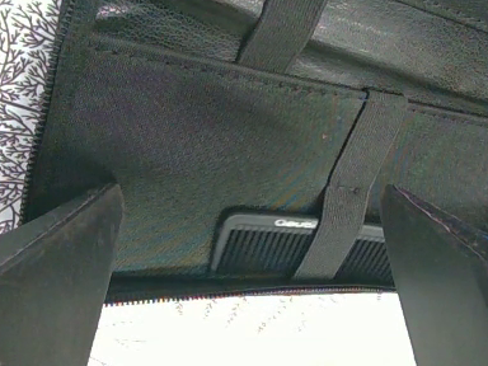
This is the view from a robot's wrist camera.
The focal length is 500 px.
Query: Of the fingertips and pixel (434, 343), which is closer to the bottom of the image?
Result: pixel (434, 343)
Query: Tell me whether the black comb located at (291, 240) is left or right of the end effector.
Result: right
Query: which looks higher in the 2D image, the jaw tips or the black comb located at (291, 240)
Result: the jaw tips
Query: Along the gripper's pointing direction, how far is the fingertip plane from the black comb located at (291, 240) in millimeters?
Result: 9
